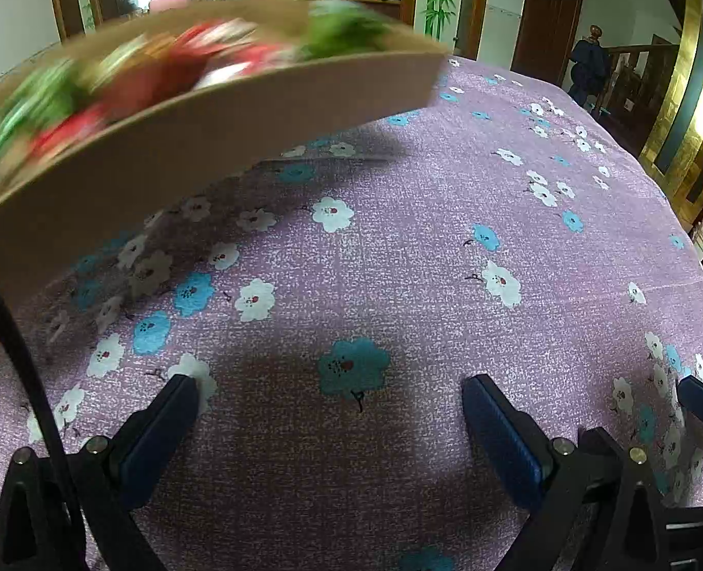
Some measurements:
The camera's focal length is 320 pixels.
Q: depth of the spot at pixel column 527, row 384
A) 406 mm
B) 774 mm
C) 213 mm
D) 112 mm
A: D
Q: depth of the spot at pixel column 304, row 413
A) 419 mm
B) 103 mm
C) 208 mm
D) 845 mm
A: B
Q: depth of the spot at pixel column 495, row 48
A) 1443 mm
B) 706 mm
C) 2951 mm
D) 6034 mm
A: C
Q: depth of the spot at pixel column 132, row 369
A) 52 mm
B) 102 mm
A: B
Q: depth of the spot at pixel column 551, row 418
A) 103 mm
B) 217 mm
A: A
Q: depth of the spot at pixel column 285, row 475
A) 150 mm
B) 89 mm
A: B
